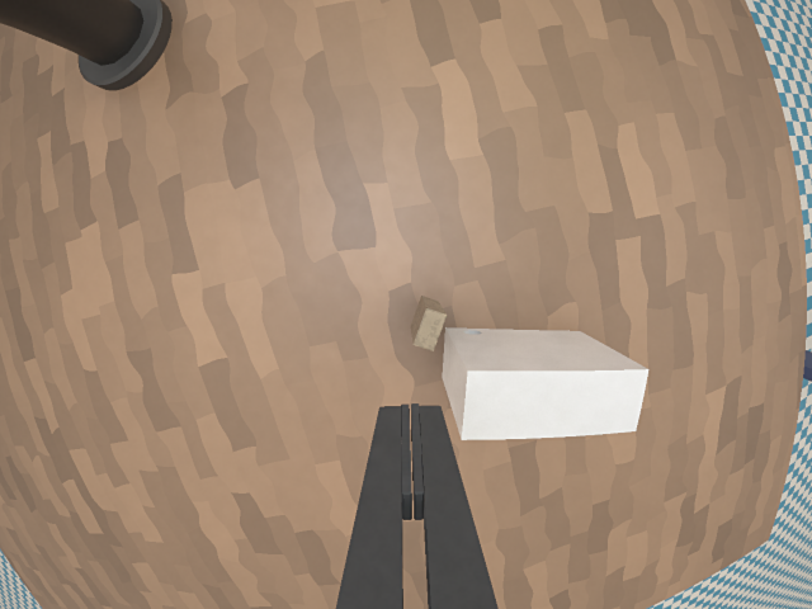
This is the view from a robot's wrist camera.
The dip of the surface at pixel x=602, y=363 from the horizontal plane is 90°.
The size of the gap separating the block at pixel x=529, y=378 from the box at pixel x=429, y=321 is 11 mm.
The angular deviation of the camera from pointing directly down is 9°.
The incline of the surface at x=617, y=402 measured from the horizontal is 0°.
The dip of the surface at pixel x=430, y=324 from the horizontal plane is 1°.
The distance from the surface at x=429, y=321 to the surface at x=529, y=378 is 67 mm.
